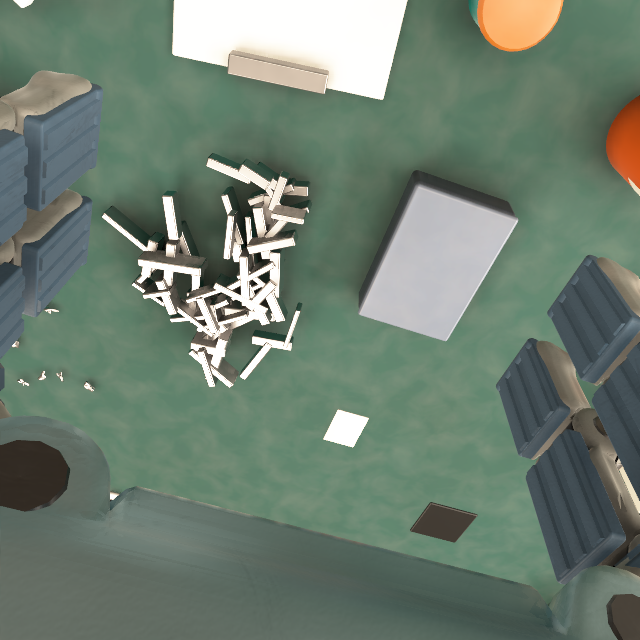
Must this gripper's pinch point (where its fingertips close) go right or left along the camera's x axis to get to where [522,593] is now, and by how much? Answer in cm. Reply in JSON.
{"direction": "right", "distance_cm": 1.9}

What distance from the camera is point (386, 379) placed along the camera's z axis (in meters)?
0.822

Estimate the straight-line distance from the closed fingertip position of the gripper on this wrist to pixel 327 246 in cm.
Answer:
55.9

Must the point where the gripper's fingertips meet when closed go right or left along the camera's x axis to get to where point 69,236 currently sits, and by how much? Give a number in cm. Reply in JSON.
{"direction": "left", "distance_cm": 6.0}

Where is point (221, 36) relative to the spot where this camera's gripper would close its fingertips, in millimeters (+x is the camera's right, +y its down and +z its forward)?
(-100, -264, 418)

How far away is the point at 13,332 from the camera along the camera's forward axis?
11.9 cm

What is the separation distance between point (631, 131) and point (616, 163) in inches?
1.57

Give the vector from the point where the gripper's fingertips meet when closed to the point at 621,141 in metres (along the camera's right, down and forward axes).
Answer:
(0.296, -0.160, 0.417)

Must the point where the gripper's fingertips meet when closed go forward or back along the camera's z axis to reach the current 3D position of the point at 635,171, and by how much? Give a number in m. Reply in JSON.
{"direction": "forward", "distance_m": 0.388}

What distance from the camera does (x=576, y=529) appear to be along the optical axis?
11.8 cm

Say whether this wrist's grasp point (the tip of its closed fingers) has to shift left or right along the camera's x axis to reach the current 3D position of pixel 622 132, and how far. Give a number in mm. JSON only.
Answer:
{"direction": "right", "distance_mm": 297}

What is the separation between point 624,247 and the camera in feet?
2.222

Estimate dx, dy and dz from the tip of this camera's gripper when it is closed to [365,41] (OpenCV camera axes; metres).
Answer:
(0.042, -0.257, 0.412)

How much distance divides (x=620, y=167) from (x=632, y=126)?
0.133 feet

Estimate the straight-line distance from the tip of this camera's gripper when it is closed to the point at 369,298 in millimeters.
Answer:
539

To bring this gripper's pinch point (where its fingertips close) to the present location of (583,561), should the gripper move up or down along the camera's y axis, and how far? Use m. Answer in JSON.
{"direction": "down", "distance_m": 0.065}

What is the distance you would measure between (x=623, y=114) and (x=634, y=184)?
8.2cm

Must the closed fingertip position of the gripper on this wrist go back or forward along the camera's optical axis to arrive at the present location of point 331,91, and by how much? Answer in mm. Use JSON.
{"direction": "forward", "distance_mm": 447}

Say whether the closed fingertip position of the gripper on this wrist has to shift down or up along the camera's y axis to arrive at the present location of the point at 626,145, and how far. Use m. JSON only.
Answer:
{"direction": "up", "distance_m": 0.153}

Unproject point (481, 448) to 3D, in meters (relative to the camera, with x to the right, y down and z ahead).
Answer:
(0.253, 0.201, 0.894)
